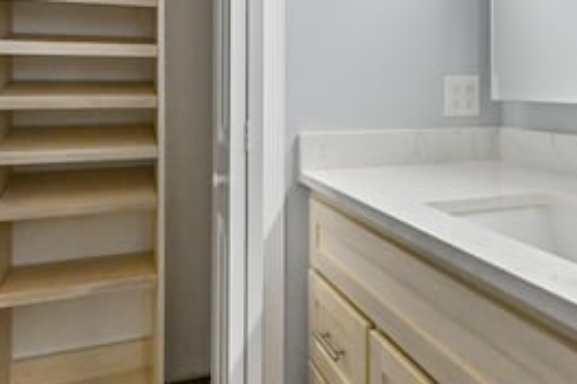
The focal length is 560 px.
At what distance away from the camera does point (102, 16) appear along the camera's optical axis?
203cm

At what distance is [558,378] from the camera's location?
2.16 ft

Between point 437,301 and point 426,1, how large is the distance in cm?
101

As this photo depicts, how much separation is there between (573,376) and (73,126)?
6.15 ft

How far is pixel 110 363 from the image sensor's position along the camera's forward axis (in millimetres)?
2239

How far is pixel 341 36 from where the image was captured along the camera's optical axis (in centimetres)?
152

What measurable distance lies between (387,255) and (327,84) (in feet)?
2.05

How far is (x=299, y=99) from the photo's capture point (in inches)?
59.9

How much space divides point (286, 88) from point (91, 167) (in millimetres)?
1019

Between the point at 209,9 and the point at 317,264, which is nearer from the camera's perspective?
the point at 317,264

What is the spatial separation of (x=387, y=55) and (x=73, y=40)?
3.72ft

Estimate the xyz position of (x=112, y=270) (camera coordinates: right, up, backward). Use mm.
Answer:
(-565, -235, -2022)

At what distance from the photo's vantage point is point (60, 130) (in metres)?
2.04

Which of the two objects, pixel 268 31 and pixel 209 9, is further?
pixel 209 9

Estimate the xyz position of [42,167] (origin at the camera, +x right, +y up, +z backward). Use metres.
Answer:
(-0.88, 0.11, -2.19)

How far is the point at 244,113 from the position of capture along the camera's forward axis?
1178 millimetres

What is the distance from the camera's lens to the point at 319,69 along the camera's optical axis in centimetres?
152

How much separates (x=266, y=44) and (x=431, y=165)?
584 mm

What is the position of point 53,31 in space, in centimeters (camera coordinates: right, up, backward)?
(-81, 58, -201)

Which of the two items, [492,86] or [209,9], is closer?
[492,86]

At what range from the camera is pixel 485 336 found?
0.79 meters

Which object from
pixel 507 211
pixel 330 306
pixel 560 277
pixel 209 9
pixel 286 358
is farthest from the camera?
pixel 209 9

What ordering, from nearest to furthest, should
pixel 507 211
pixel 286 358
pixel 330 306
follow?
pixel 507 211
pixel 330 306
pixel 286 358
